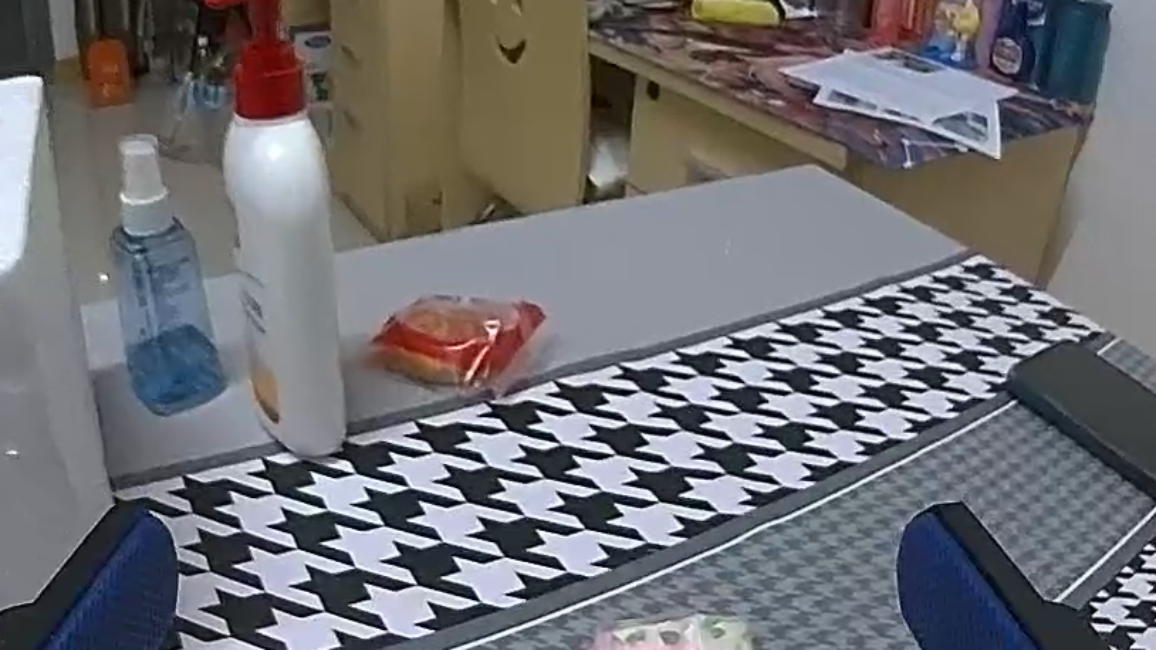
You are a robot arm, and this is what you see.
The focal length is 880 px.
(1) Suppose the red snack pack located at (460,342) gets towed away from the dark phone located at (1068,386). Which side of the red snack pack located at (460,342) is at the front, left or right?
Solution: Left.
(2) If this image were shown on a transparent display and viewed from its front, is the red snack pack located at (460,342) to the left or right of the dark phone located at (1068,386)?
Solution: Left.
